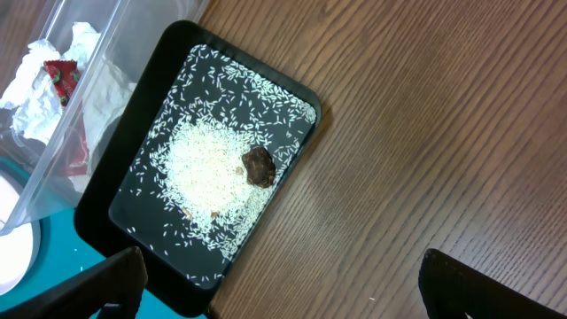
The gap from the gripper tips to the black tray at 109,234 is around 334 mm.
